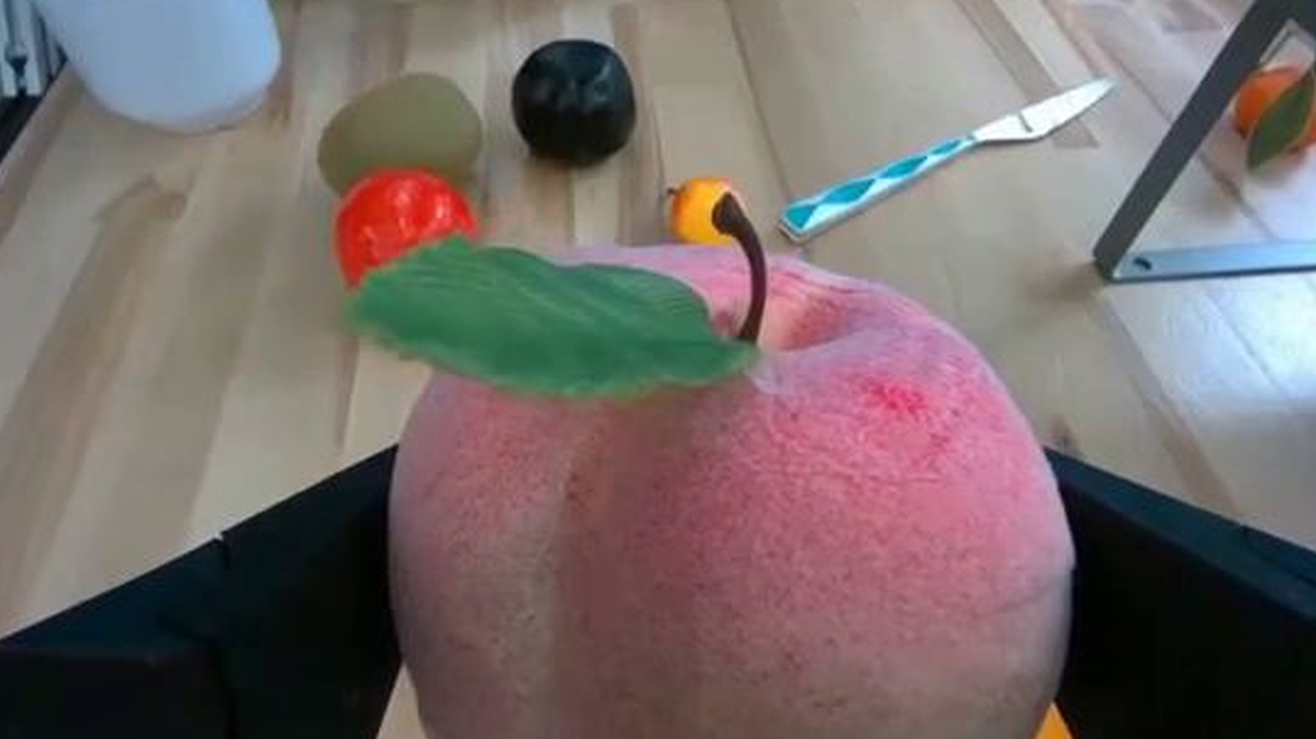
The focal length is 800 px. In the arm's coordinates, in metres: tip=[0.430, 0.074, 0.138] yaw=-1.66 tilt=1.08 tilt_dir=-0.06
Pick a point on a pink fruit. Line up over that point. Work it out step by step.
Pink fruit: at (727, 519)
Spot straight below the gripper: (728, 478)
Offset right in the picture ≈ -0.002 m
Offset up in the picture ≈ -0.025 m
Picture right, in the arm's axes = (cos(yaw), sin(yaw)) = (cos(-1.66), sin(-1.66)) = (-0.089, -0.996)
Picture up, in the arm's axes = (-sin(yaw), cos(yaw)) = (0.996, -0.089)
Move = offset right × picture right + offset up × picture up = -0.002 × (-0.089, -0.996) + (-0.025) × (0.996, -0.089) = (-0.025, 0.004) m
Target = tip + move = (0.430, 0.074) + (-0.025, 0.004) = (0.405, 0.078) m
Length of the move = √((-0.025)² + 0.004²) = 0.025 m
Lined up already (within 0.02 m)? 0.025 ≥ 0.02, so no
